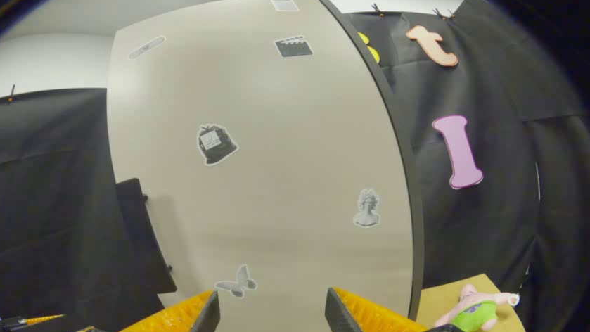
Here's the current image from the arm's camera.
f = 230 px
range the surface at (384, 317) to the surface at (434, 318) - 25.4 inches
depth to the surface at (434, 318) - 16.7 inches
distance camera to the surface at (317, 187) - 9.8 inches
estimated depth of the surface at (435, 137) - 28.1 inches
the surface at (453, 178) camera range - 26.7 inches
